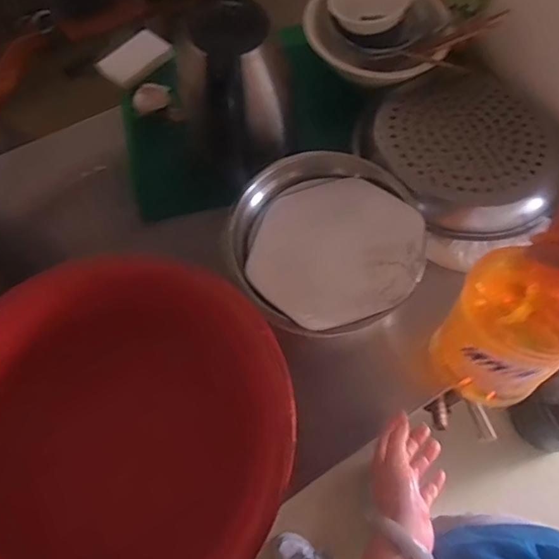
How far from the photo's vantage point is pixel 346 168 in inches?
23.31

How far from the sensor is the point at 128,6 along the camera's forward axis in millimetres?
972

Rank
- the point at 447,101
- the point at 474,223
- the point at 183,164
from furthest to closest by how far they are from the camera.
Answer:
1. the point at 183,164
2. the point at 447,101
3. the point at 474,223

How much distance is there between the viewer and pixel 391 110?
661mm

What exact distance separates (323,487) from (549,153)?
0.95 m

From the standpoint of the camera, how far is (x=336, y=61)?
675 millimetres

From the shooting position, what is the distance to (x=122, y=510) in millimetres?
481

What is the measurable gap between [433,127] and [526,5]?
338 mm

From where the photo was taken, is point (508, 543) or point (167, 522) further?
point (167, 522)

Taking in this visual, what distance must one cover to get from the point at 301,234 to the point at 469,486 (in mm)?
1170

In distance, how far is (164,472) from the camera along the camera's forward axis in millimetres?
499

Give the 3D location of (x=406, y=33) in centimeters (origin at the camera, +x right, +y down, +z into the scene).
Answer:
(19.6, -37.8, 72.1)

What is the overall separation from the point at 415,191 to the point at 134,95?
423 millimetres

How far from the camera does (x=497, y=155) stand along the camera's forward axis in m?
0.62

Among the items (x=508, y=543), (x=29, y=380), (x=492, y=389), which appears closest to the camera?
(x=508, y=543)

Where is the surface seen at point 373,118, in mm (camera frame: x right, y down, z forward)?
(132, -225, 668)

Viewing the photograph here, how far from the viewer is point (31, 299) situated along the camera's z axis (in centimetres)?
49.8

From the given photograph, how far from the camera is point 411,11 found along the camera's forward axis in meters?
0.70

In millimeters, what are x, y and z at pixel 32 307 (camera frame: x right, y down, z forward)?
(-230, 24, 496)

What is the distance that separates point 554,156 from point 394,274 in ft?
0.96

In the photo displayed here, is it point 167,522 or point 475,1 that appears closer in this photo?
point 167,522

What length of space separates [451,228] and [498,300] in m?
0.20

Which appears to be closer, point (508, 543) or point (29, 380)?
point (508, 543)
